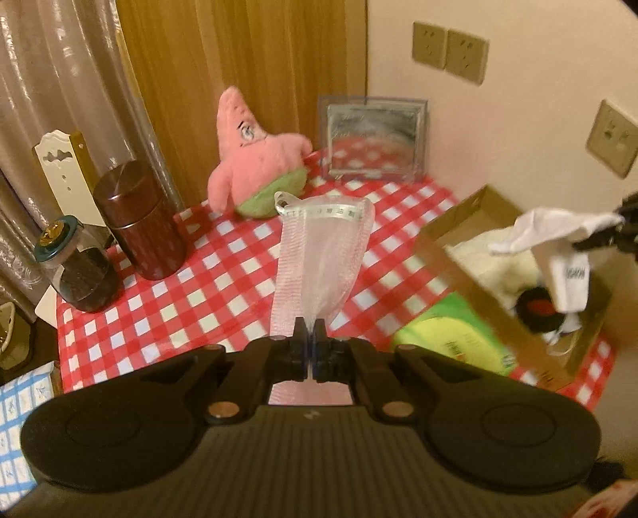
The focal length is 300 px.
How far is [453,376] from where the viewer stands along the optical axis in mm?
73

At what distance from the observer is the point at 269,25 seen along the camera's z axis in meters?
0.43

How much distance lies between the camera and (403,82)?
546 millimetres

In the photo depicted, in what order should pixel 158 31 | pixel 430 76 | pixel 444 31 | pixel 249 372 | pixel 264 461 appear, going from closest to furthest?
pixel 264 461 < pixel 249 372 < pixel 158 31 < pixel 444 31 < pixel 430 76

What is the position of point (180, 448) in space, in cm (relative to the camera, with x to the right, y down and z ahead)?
(-2.6, 3.8, 4.6)

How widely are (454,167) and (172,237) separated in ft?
1.84

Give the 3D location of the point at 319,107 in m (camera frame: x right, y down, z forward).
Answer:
(0.017, -0.285, 0.529)

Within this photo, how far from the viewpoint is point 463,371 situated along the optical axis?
0.07 meters

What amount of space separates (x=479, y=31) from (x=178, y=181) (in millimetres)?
627

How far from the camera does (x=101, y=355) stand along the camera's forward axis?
0.39m

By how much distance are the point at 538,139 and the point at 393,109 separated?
11.08 inches

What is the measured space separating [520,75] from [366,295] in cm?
43.5

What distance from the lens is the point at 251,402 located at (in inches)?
2.53

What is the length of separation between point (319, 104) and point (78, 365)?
25.83 inches

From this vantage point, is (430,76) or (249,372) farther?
(430,76)

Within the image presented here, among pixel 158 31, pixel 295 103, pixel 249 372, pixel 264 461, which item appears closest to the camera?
pixel 264 461

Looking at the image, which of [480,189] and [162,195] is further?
[480,189]

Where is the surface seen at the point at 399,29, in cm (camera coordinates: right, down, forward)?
(18.2, -46.2, 46.3)

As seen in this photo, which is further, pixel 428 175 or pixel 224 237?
pixel 428 175

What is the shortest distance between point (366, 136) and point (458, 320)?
0.40 m

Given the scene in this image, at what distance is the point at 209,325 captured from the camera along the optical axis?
430 millimetres

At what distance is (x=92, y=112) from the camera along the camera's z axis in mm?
912

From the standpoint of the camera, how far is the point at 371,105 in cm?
51.6
